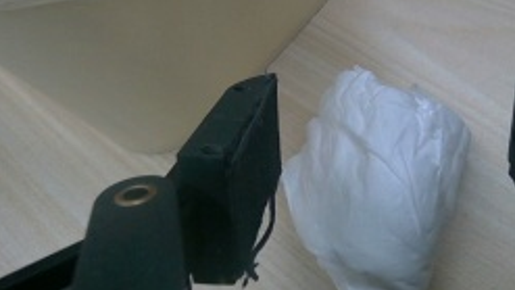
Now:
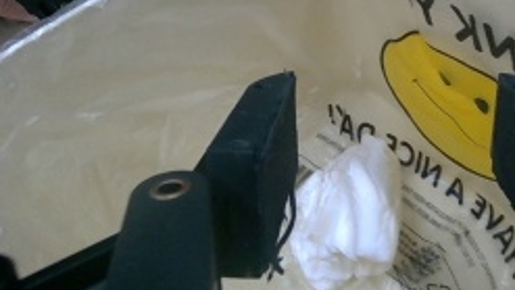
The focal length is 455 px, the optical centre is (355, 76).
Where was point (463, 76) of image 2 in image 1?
out of view
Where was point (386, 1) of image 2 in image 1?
out of view
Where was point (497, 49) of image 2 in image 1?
out of view
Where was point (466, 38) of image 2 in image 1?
out of view
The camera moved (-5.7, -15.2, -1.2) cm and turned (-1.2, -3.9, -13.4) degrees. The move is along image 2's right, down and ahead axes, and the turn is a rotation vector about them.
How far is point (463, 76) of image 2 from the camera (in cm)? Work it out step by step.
Match in image 1: out of view, so can't triangulate
Depth by eye ≈ 19.0 cm
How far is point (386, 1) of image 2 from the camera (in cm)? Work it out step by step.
Match in image 1: out of view, so can't triangulate
Depth by eye ≈ 19.5 cm
